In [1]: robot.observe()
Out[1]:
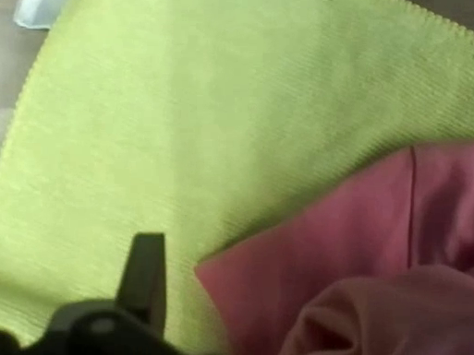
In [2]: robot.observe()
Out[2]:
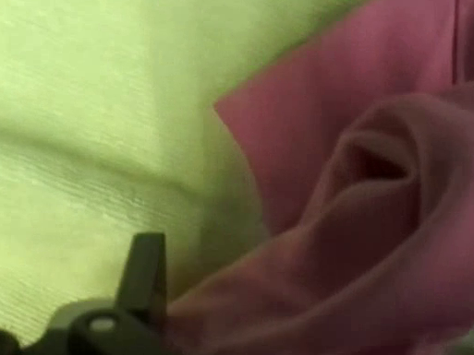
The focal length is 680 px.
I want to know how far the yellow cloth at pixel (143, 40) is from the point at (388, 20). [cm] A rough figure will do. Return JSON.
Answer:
{"estimate_cm": 7}
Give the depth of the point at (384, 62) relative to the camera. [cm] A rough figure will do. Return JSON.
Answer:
{"estimate_cm": 20}
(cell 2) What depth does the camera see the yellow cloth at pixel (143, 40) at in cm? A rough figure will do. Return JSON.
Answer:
{"estimate_cm": 21}
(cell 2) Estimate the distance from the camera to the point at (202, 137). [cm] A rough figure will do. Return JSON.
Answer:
{"estimate_cm": 22}
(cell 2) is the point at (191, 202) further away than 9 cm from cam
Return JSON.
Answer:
{"estimate": true}
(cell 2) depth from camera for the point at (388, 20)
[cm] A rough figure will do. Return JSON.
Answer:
{"estimate_cm": 20}
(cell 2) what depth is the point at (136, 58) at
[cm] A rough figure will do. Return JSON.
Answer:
{"estimate_cm": 21}
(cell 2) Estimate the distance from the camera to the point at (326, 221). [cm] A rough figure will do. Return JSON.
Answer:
{"estimate_cm": 17}
